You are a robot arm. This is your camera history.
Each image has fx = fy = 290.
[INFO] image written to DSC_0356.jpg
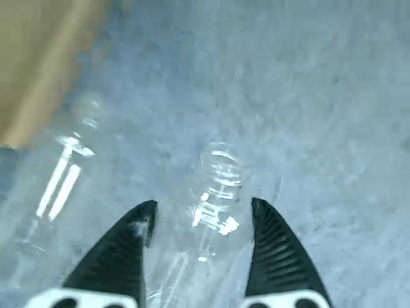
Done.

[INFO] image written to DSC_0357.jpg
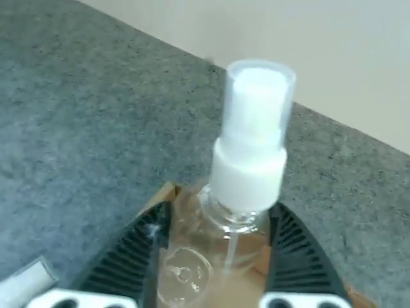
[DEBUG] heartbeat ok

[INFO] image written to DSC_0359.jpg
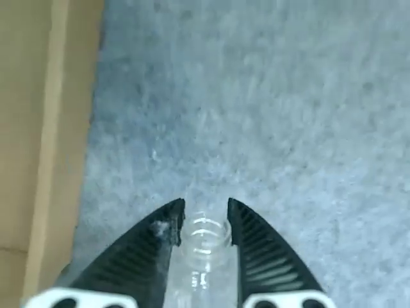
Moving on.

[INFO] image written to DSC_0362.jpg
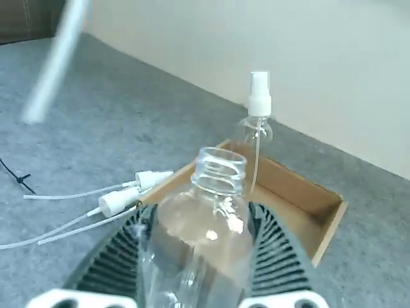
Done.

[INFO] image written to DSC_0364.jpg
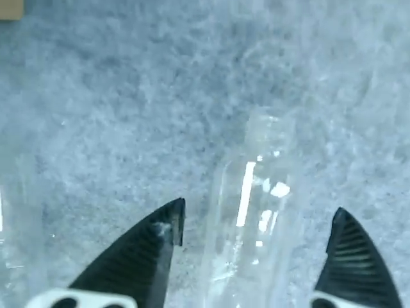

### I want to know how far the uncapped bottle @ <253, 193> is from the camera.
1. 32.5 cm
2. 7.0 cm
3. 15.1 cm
3

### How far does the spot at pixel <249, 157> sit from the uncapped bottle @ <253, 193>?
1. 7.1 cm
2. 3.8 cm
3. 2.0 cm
3

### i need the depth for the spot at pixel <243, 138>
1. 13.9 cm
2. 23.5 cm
1

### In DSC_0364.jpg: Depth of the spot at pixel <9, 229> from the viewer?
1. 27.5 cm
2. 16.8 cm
2

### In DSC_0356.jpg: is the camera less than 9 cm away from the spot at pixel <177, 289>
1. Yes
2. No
2

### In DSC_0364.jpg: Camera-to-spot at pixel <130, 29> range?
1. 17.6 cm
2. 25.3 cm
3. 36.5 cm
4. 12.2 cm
4

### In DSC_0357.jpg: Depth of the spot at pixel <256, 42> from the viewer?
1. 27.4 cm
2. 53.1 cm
1

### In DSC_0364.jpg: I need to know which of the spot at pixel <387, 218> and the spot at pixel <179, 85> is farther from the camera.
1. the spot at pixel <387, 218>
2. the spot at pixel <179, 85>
1

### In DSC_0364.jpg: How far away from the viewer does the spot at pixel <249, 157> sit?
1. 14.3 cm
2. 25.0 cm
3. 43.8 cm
1

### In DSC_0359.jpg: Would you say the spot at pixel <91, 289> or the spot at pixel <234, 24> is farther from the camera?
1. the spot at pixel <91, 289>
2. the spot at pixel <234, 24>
2

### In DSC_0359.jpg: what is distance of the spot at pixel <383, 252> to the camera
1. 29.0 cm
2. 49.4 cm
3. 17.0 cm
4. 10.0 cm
3

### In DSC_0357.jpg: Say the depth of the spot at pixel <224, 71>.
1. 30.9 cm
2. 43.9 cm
1

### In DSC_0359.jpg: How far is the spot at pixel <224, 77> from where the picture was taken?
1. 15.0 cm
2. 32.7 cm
1

